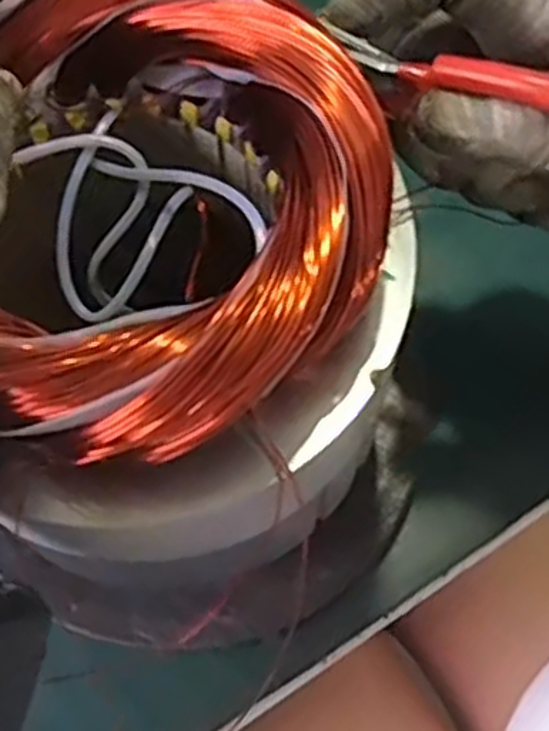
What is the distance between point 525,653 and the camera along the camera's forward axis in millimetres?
583

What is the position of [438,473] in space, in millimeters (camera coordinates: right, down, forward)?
(65, 43, 383)

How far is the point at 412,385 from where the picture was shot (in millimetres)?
396

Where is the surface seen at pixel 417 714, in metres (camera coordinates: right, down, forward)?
(0.081, 0.201, 0.561)

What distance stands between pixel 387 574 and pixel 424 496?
0.034m

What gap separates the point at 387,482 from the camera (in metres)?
0.369

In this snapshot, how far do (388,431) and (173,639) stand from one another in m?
0.116

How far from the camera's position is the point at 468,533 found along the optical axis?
1.247 ft

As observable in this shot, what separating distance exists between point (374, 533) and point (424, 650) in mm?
272

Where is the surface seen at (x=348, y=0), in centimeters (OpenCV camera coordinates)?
(2.1, -10.3, 25.9)

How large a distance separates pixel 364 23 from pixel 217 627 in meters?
0.219

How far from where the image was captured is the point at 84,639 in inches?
13.57

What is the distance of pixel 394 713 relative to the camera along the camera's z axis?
551 mm

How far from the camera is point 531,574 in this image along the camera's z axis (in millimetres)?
593

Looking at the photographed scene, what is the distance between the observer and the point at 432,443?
388mm

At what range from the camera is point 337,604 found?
0.366 meters
